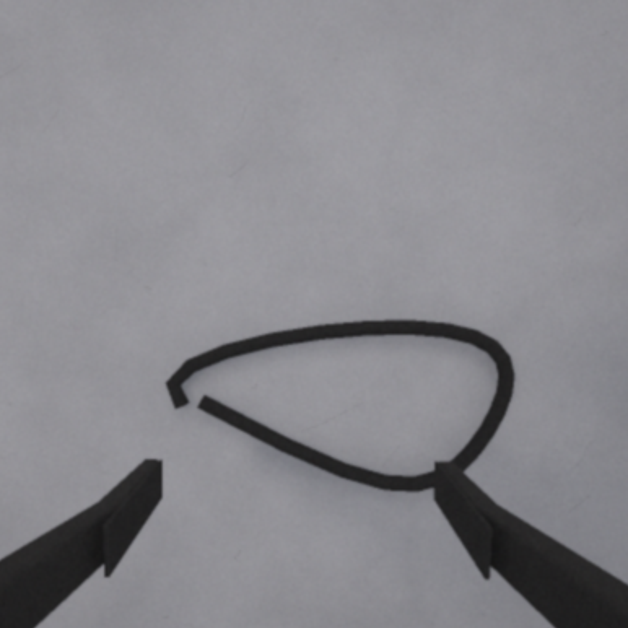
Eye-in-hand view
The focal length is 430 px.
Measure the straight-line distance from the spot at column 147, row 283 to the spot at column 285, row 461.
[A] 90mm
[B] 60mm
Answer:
[A]
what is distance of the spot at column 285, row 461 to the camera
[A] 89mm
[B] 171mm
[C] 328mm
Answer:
[B]
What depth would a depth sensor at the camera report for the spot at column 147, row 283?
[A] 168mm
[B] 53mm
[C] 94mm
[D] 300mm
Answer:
[A]
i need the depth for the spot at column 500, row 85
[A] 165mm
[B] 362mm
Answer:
[A]
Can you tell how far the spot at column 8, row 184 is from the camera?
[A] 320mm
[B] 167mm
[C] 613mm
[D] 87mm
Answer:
[B]
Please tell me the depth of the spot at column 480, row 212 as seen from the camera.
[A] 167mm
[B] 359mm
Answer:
[A]
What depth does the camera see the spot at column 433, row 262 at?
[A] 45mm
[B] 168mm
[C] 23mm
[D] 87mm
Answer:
[B]
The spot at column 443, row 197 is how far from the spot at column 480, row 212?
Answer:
15mm
